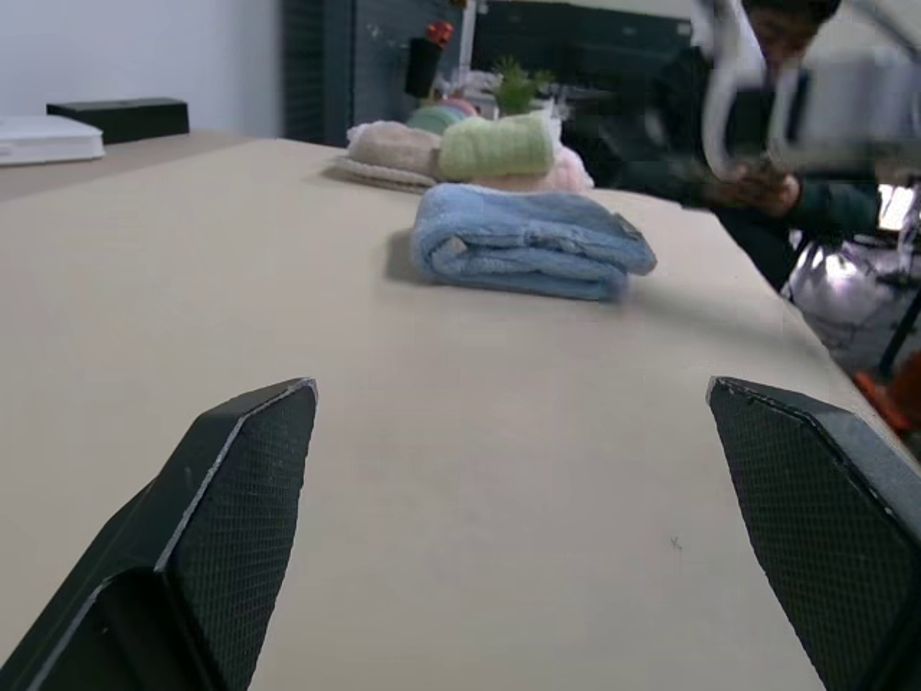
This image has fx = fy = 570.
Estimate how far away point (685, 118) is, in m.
0.333
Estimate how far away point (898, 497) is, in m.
0.062
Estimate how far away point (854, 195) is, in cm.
100.6
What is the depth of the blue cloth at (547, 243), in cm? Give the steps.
Physical size ≈ 15.7 cm
Edge pixels: (414, 228), (653, 255)
Apparent size = √((653 − 414)² + (255 − 228)²) = 241 px
Distance from the camera = focal length × physical size ÷ apparent size = 570 × 15.7 ÷ 241 = 37.1 cm
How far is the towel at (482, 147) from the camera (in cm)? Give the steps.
Physical size ≈ 11.5 cm
Edge pixels: (442, 151), (556, 142)
Apparent size = √((556 − 442)² + (151 − 142)²) = 114 px
Distance from the camera = focal length × physical size ÷ apparent size = 570 × 11.5 ÷ 114 = 57.5 cm
